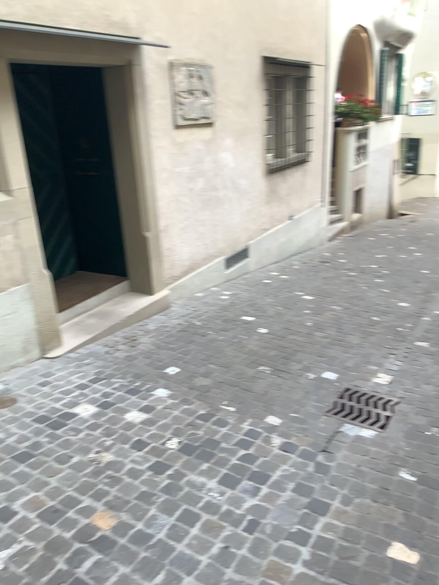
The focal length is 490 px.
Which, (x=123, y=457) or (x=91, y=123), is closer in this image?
(x=123, y=457)

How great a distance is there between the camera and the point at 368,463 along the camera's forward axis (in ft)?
8.36

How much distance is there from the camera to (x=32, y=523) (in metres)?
2.04

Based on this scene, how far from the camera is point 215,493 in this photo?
2.28m

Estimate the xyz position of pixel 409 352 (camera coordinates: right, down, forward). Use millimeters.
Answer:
(1589, 549, 4051)

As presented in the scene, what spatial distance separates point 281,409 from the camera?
10.2 feet

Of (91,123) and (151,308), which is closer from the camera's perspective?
(91,123)

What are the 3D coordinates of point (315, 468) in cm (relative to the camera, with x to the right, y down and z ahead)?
(50, 94, 251)

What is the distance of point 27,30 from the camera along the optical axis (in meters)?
3.38

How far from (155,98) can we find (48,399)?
10.1 ft

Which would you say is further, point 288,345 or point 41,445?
point 288,345

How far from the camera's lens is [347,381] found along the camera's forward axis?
11.6ft

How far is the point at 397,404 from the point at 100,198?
3226mm

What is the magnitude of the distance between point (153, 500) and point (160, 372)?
1398mm

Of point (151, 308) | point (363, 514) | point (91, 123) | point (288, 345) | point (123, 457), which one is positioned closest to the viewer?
point (363, 514)

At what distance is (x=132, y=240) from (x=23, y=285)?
1.42 m

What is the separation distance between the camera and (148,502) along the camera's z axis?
2.19 m

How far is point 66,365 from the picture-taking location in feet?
11.9

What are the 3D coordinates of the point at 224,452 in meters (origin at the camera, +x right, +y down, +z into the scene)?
(0.03, 0.89, 2.61)

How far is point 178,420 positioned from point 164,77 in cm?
352

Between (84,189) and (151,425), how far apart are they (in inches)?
110

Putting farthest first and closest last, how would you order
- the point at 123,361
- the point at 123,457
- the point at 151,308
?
the point at 151,308, the point at 123,361, the point at 123,457

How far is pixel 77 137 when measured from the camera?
462 centimetres
